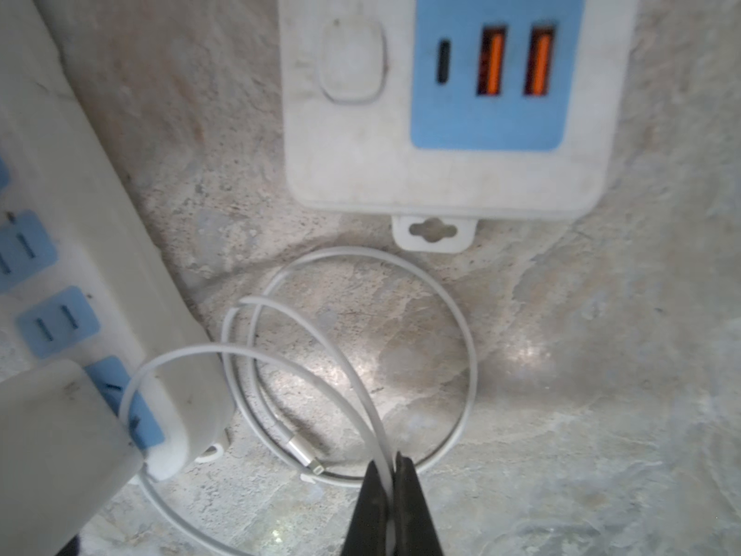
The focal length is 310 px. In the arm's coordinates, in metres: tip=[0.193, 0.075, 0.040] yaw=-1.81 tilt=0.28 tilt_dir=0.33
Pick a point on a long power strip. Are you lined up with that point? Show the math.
Long power strip: at (63, 259)
Spot straight below the gripper: (409, 406)
Offset right in the image ≈ -0.114 m
Offset up in the image ≈ 0.058 m
Image right, in the arm's axes = (cos(yaw), sin(yaw)) = (cos(-1.81), sin(-1.81)) = (-0.237, -0.972)
Image up, in the arm's axes = (-sin(yaw), cos(yaw)) = (0.972, -0.237)
Move = offset right · image right + offset up · image up = -0.114 · (-0.237, -0.972) + 0.058 · (0.972, -0.237) = (0.083, 0.097) m
New position = tip + move = (0.193, 0.075) + (0.083, 0.097) = (0.276, 0.172) m
Length of the move = √(0.083² + 0.097²) = 0.128 m
Lined up (within 0.02 m)? 0.128 ≥ 0.02, so no
